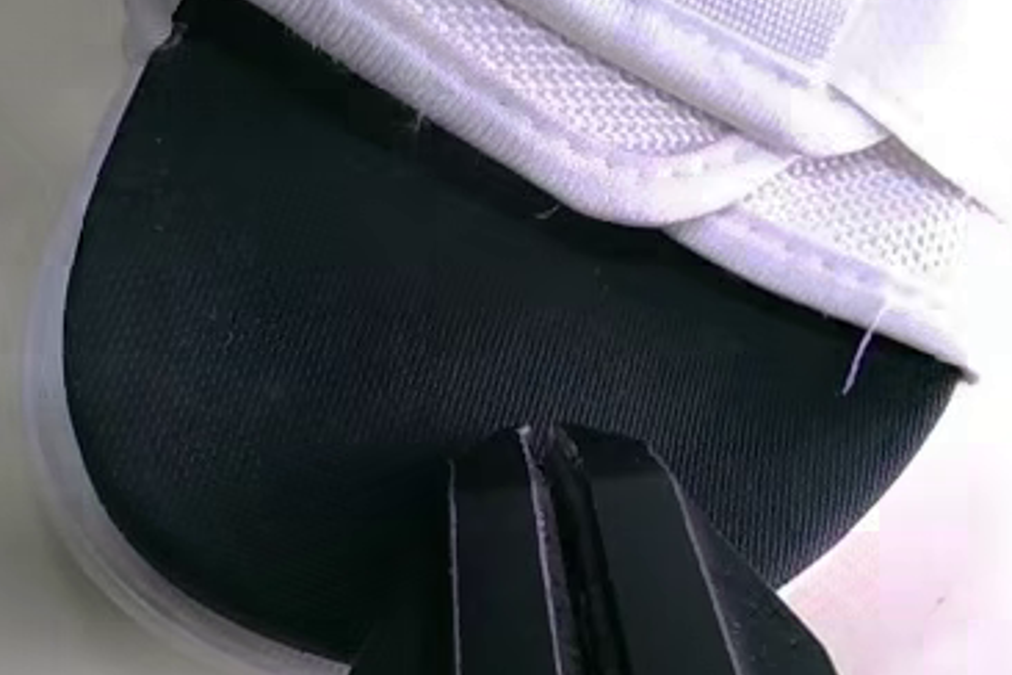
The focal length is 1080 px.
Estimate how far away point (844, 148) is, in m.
0.099
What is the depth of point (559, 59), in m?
0.095
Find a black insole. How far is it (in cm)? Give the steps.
Position in the image: (322, 294)
Opposite edges: (331, 653), (561, 209)
Apparent span = sqrt((561 - 331)^2 + (653 - 209)^2) = 500 px
Actual span ≈ 4.6 cm
Depth = focal length * actual span / apparent span = 1080 * 4.6 / 500 = 9.9 cm
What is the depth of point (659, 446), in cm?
10.4
